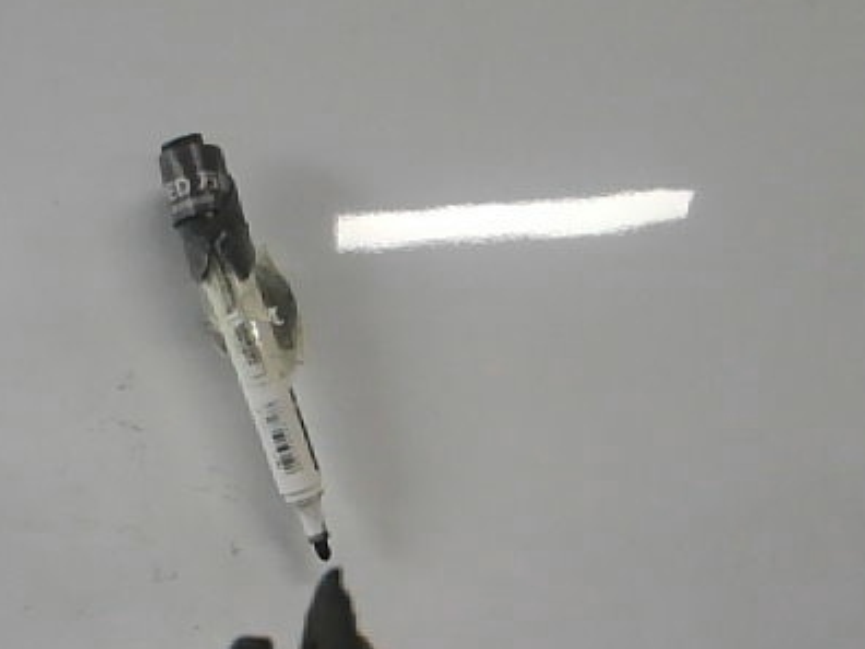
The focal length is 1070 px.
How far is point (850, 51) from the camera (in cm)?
33.9
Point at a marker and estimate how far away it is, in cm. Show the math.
Position in the image: (247, 298)
Edges: (187, 136), (320, 497)
Span in the image = √((320 − 187)² + (497 − 136)²) = 385 px
True span ≈ 11.5 cm
Distance = focal length × true span ÷ span in the image = 1070 × 11.5 ÷ 385 = 32.0 cm
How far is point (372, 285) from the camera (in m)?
0.35
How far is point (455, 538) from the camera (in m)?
0.36
